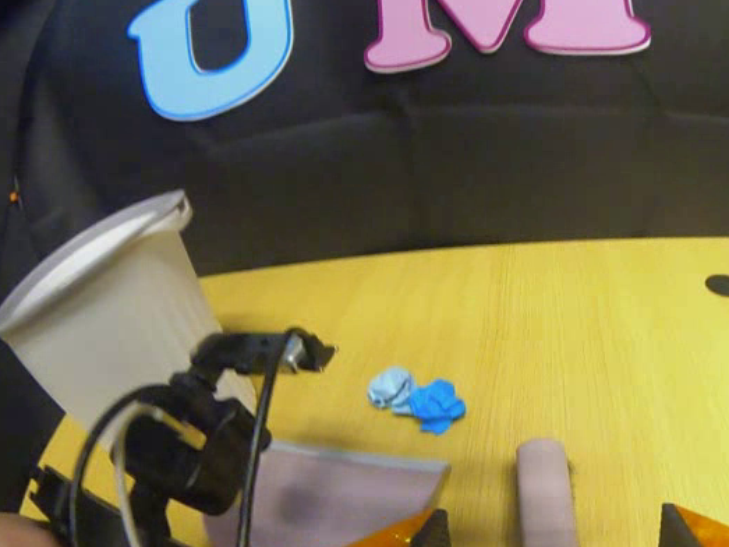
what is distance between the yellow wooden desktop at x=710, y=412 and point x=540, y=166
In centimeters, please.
39.2 cm.
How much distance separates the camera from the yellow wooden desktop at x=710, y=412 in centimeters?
25.4 cm.
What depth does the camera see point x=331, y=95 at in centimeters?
56.4 cm.
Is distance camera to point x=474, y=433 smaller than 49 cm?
Yes.
